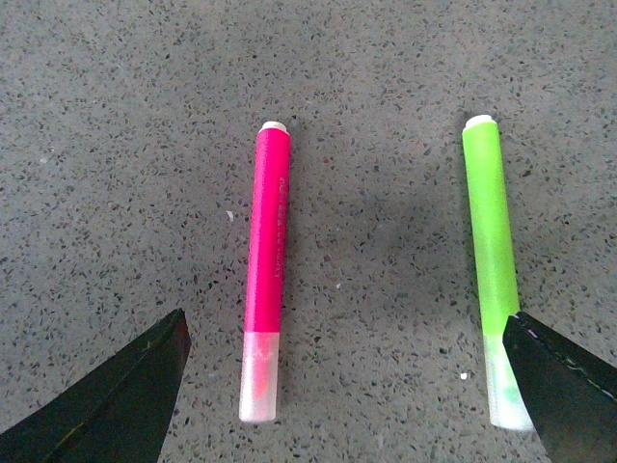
### Camera distance of the pink pen @ x=268, y=221? [meters] Use a full sentence.
In camera coordinates, the pink pen @ x=268, y=221 has a depth of 0.167 m.

### is the pink pen @ x=268, y=221 left of the jaws
Return a boolean.
true

### can u tell if the lime green pen @ x=496, y=270 is left or right of gripper
Use a full sentence.
Compared with the jaws, the lime green pen @ x=496, y=270 is off to the right.

### What is the distance between the camera and the lime green pen @ x=496, y=270? [meters] Use a full sentence.
The depth of the lime green pen @ x=496, y=270 is 0.156 m.

